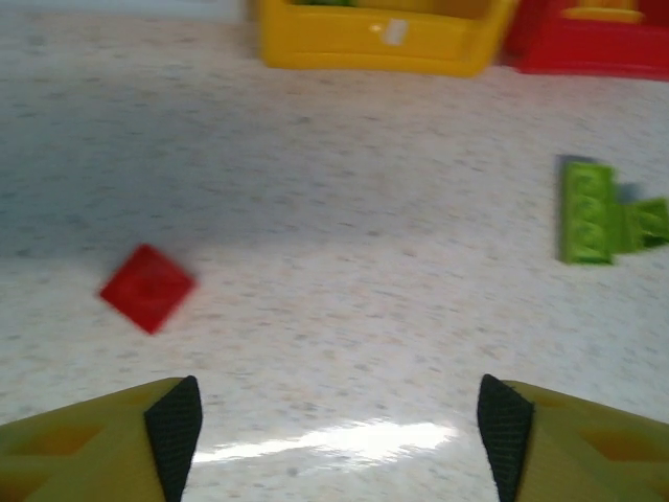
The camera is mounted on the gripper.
**If the photo is revealed on screen with an upward wipe, which of the green lego located at column 589, row 187 or the red lego located at column 150, row 287 shows up first?**
the red lego

**Quick one, camera's view: which side of the green lego located at column 589, row 187 is farther from the gripper, left or right?**
right

**Trimming the picture from its right side, which would disappear sooner: the red lego located at column 150, row 287 or the green lego located at column 589, row 187?**
the green lego

**Seen from the camera, would moving leftward make the gripper's sideways miss of the red lego located at column 150, row 287 worse?**
no

